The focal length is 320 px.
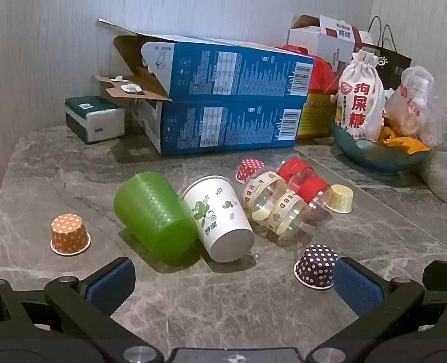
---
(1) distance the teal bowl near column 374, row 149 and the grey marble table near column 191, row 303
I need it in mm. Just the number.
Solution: 460
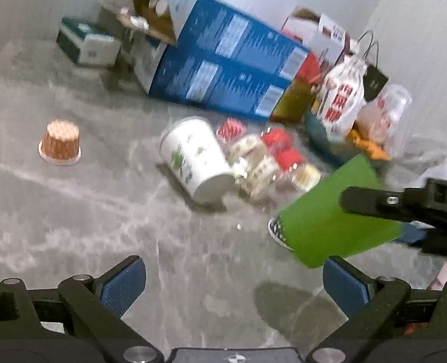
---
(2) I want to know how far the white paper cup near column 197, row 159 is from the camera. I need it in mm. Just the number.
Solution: 331
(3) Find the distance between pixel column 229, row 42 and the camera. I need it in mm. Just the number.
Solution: 535
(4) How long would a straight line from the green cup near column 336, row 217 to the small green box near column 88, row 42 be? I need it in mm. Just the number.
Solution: 520
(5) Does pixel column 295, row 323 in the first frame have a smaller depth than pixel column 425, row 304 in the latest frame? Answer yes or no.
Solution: No.
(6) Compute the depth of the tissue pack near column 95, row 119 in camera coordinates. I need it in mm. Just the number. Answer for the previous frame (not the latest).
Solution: 560
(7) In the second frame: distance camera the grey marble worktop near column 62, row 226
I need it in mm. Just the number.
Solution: 239
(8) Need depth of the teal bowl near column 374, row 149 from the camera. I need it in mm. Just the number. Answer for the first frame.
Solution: 562
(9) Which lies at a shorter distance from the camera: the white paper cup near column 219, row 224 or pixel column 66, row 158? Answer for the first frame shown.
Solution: white paper cup near column 219, row 224
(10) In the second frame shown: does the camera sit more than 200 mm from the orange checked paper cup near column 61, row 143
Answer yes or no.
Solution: Yes.
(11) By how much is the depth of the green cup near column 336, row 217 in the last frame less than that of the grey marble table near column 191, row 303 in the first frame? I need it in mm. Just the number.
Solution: 76
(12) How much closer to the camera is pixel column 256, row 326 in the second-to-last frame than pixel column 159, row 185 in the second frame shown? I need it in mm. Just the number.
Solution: 81
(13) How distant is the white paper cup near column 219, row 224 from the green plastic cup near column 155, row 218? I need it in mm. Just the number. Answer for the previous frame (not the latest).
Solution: 64
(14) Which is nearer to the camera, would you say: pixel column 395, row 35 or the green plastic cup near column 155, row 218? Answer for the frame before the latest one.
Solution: green plastic cup near column 155, row 218
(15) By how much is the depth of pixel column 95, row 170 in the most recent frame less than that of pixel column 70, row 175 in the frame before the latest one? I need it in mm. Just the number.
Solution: 150
